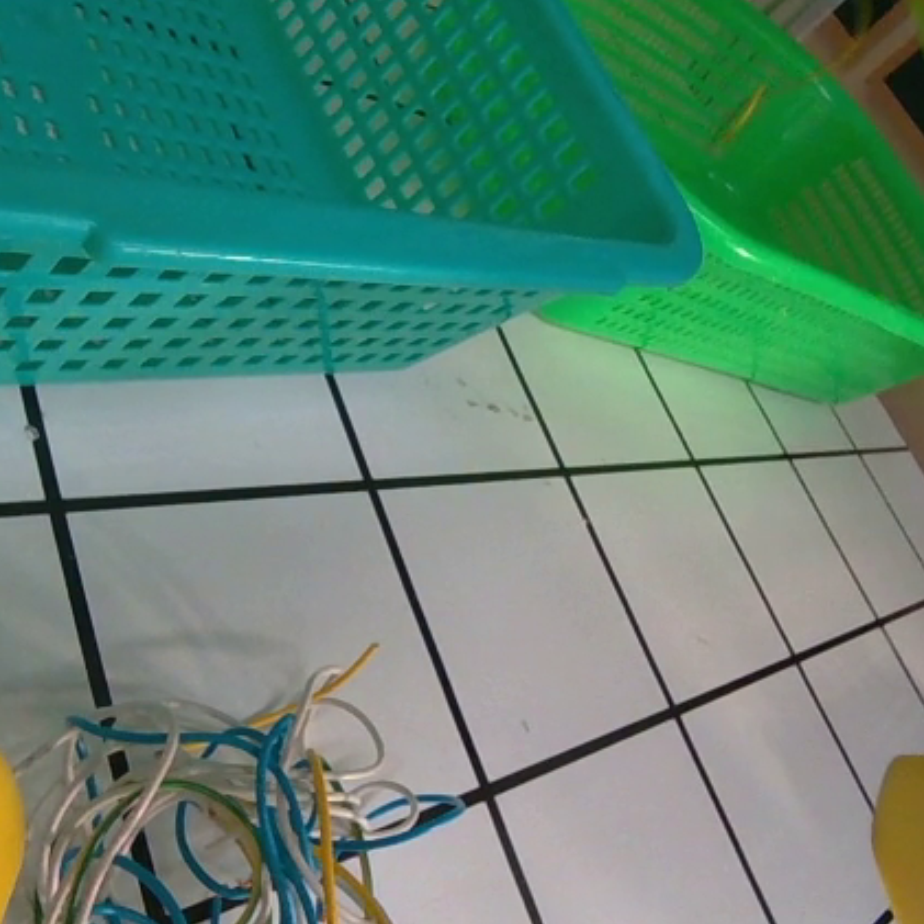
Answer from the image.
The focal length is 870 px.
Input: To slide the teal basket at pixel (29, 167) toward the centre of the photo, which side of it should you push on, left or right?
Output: left
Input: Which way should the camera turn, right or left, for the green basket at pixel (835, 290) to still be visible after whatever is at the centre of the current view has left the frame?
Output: right
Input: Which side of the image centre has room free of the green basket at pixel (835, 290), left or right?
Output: left
